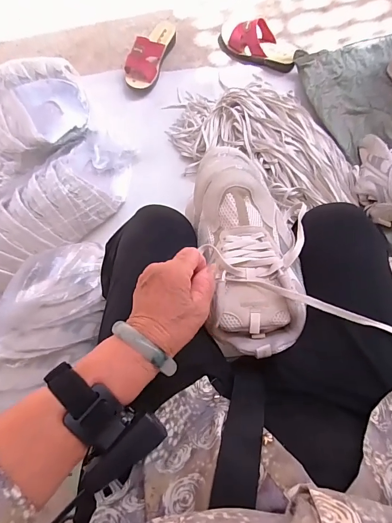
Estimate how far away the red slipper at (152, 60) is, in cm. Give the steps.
Opposite edges: (165, 21), (132, 88)
Physical size across the view ~ 20.7 cm
Size in the image = sqrt((165 - 132)**2 + (88 - 21)**2) = 75 px
Focal length ~ 350 px
Distance from the camera = focal length * physical size / size in the image = 350 * 20.7 / 75 = 96.6 cm
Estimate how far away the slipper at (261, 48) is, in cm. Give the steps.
Opposite edges: (220, 31), (294, 51)
Physical size across the view ~ 20.9 cm
Size in the image = sqrt((294 - 220)**2 + (51 - 31)**2) = 77 px
Distance from the camera = focal length * physical size / size in the image = 350 * 20.9 / 77 = 95.0 cm
